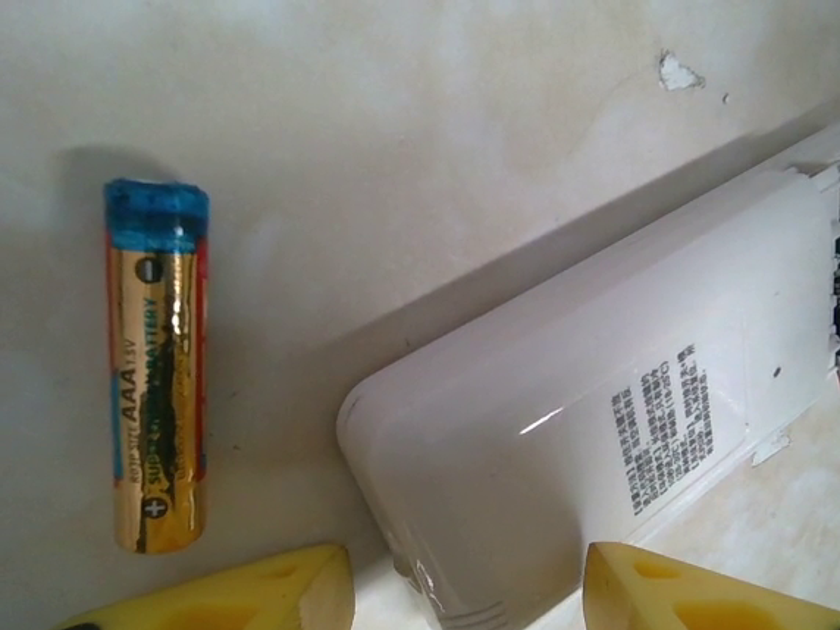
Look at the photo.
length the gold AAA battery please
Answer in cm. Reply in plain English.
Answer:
Based on the photo, the length of the gold AAA battery is estimated at 4.3 cm.
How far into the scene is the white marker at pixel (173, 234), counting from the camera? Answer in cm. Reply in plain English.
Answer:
I don't see the white marker anywhere in the frame.
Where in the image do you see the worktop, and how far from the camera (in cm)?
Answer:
(441, 147), 8.2 cm
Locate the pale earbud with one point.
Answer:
I can't find the pale earbud in this picture.
